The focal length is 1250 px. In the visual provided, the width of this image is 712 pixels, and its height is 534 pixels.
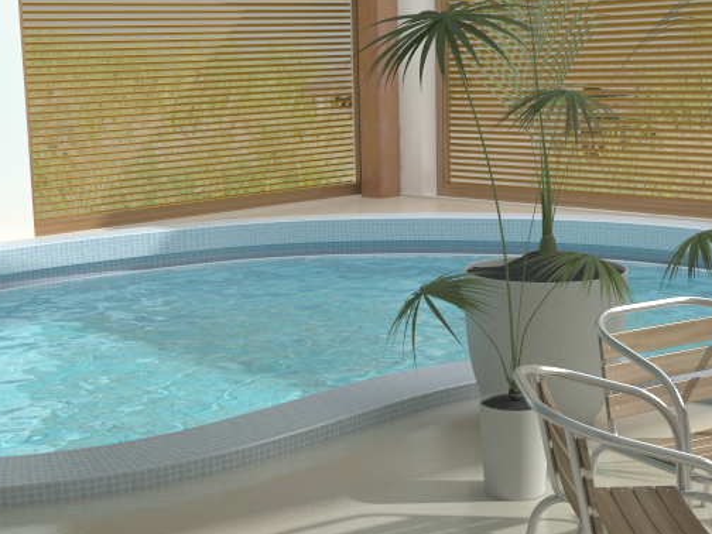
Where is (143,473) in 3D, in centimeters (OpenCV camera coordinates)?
(-77, 75, 450)

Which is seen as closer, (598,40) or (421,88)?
(598,40)

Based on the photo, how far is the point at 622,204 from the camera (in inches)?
469

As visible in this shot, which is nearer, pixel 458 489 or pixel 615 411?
pixel 615 411

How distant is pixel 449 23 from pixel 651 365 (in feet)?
3.95

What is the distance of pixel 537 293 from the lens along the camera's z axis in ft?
16.0

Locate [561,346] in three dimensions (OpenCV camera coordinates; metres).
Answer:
(0.79, 0.31, 4.90)

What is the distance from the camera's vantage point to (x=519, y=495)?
433 centimetres

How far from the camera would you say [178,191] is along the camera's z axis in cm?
1861

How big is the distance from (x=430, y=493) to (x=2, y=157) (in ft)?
24.0

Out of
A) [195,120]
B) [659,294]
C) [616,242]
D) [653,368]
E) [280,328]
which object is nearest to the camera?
[653,368]

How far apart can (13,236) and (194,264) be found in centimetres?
160

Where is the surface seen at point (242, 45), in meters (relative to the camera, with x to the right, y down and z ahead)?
(-1.18, -2.29, 12.97)

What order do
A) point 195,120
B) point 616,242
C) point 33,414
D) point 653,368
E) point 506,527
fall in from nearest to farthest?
point 653,368 < point 506,527 < point 33,414 < point 616,242 < point 195,120

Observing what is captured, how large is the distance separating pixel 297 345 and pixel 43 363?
1.57 metres

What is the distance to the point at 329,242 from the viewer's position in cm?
1143

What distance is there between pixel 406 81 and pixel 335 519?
9664 mm

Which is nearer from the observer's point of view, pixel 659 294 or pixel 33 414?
pixel 33 414

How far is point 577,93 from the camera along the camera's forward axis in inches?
163

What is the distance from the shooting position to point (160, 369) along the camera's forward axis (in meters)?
7.33

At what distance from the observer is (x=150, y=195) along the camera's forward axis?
1859cm

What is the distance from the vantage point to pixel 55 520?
4.21m

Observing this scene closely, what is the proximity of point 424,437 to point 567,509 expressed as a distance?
940mm
